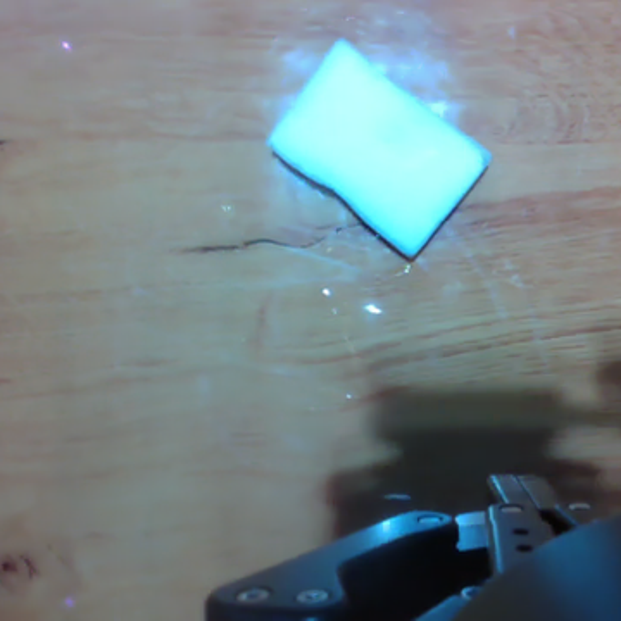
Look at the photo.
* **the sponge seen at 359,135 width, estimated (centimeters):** 6.0
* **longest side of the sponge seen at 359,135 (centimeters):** 9.4
